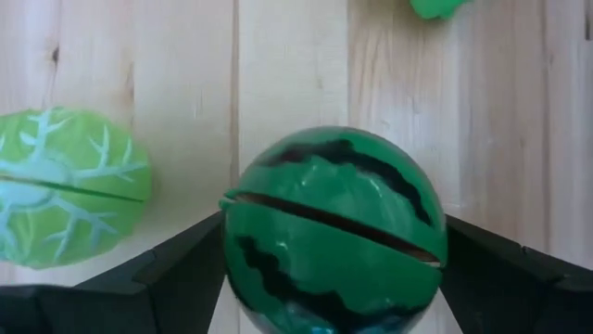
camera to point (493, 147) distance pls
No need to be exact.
About 11 centimeters
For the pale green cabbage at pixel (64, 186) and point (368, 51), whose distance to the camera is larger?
Point (368, 51)
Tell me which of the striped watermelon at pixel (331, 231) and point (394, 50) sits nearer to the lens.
The striped watermelon at pixel (331, 231)
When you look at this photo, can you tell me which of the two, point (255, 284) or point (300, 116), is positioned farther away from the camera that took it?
Point (300, 116)
